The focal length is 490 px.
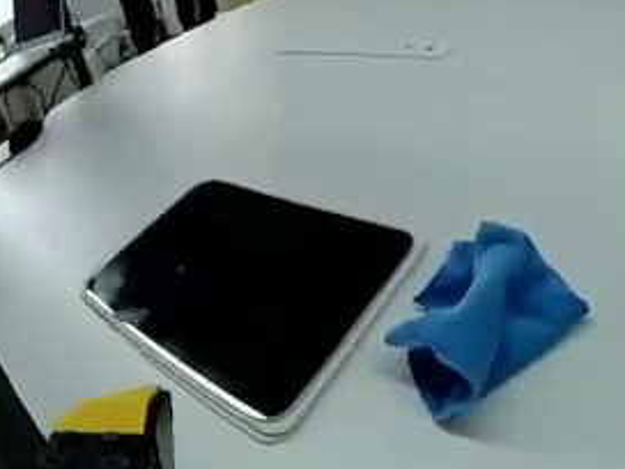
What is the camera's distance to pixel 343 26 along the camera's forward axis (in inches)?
31.88

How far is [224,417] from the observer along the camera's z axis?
0.251m

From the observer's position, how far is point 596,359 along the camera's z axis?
20.9 centimetres

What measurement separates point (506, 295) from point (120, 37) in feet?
15.937

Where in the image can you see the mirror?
[249, 295]

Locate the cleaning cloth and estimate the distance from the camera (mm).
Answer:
(485, 318), 213 mm

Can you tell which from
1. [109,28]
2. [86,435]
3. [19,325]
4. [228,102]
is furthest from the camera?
[109,28]

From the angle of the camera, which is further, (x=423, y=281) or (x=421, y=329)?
(x=423, y=281)

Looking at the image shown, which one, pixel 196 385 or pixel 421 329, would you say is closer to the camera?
pixel 421 329

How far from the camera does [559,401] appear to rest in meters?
0.201

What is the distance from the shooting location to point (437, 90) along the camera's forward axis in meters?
0.501

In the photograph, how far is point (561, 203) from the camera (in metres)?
0.306

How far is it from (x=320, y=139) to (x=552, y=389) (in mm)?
333

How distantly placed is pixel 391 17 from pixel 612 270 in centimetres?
68.6

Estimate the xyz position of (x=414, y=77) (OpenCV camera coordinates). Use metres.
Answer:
(0.118, -0.187, 0.543)

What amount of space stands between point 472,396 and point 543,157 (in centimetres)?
23.9

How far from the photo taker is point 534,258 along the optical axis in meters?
0.247

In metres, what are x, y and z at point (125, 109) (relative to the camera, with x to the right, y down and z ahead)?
(-0.315, -0.193, 0.734)

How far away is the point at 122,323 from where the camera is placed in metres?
0.324
